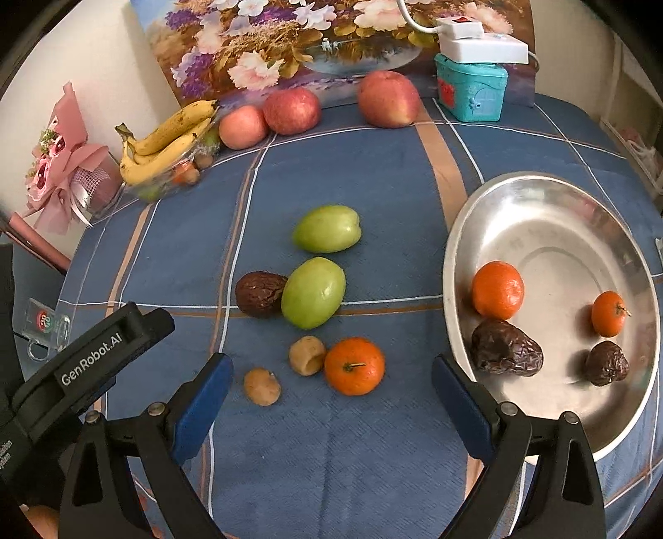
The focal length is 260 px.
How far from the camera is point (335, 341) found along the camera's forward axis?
17.3cm

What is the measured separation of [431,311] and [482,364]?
54mm

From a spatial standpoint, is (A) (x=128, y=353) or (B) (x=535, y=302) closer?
(A) (x=128, y=353)

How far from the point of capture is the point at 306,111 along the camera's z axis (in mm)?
264

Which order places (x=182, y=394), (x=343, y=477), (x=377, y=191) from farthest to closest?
(x=377, y=191) → (x=343, y=477) → (x=182, y=394)

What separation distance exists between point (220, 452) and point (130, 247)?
0.333 m

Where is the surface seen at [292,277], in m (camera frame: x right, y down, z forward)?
(-0.025, -0.004, 0.168)

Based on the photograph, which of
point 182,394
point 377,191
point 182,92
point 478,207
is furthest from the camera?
point 182,92

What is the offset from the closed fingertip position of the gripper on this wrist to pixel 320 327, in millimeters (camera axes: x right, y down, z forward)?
(-8, -6, 51)

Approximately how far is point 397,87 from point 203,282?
0.956 ft

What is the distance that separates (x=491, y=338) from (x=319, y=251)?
0.134 metres

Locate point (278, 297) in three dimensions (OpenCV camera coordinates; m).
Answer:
(-0.038, 0.009, 0.181)

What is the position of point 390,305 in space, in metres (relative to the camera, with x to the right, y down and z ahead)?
(0.042, 0.014, 0.174)

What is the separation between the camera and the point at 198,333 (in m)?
0.205

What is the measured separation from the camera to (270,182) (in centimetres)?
25.8

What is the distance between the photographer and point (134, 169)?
0.284 m

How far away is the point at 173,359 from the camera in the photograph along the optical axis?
0.659ft

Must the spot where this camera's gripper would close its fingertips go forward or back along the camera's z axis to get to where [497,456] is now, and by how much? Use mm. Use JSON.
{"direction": "back", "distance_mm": 84}

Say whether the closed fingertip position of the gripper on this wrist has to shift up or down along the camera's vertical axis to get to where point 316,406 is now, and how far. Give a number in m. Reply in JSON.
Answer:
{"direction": "down", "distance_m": 0.046}

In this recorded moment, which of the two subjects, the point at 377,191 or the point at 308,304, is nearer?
the point at 308,304

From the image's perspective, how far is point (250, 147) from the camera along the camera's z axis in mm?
313

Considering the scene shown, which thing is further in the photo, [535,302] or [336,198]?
[336,198]

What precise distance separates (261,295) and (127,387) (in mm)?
213

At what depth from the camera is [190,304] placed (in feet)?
0.726

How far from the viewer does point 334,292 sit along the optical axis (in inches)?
6.39

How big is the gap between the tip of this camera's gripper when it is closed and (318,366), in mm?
36
